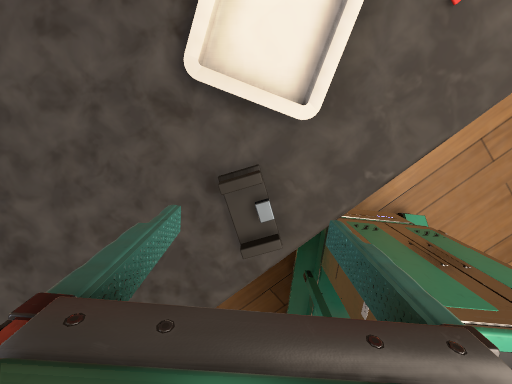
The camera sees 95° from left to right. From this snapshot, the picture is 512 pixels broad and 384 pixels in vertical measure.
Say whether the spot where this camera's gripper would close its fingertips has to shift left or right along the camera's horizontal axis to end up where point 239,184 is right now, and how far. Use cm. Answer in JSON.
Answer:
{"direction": "left", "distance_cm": 2.1}

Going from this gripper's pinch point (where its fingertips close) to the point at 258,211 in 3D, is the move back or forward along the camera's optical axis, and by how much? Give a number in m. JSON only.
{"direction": "forward", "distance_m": 0.126}

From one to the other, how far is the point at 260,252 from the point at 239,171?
120 millimetres

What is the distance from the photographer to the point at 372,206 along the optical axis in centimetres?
111.4

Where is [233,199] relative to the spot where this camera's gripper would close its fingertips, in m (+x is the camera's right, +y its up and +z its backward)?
(-0.032, 0.019, -0.136)

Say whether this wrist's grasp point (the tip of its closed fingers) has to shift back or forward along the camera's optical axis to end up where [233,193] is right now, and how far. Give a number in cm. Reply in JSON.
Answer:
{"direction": "forward", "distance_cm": 13.4}

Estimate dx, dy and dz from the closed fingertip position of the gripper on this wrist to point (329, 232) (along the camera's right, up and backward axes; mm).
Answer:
(64, -6, 2)

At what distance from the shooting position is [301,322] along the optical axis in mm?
71

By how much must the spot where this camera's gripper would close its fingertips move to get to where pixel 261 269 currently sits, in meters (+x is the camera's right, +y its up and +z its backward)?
(0.010, -0.096, -0.174)

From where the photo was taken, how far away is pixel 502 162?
3.529ft

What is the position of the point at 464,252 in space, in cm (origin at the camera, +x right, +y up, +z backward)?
(57.8, -16.8, -65.3)

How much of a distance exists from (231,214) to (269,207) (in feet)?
0.192

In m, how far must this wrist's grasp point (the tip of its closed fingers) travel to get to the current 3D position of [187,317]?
0.140

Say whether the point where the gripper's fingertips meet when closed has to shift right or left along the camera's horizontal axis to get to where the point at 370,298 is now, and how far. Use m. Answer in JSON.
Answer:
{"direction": "right", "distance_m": 0.065}

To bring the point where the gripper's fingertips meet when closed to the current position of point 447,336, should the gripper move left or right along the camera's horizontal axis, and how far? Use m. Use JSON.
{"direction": "right", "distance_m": 0.059}

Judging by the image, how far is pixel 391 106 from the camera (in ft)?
1.068

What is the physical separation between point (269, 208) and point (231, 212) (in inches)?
2.26

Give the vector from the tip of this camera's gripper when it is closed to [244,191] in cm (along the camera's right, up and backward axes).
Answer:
(-1.6, 3.0, -13.3)

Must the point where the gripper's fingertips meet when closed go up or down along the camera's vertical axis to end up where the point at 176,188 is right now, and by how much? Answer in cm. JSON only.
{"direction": "up", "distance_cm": 3.5}

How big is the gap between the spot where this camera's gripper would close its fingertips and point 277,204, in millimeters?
153
